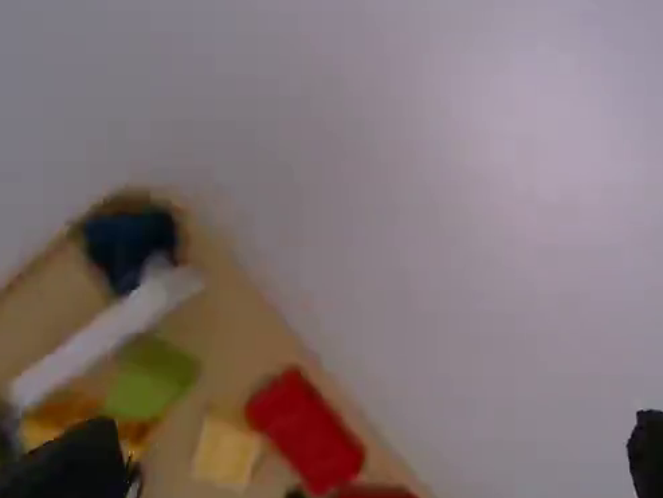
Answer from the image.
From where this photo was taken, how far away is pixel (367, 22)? Its depth is about 0.242 metres.
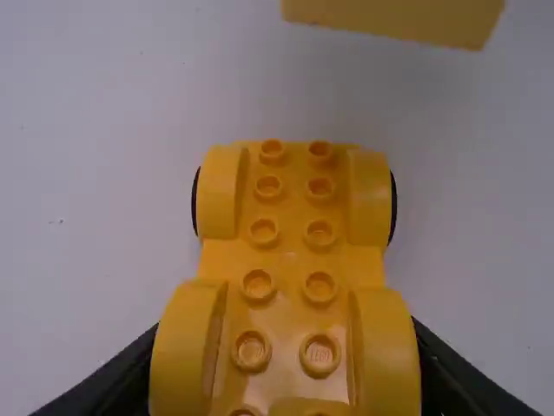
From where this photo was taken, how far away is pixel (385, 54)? Its depth is about 0.189 metres.
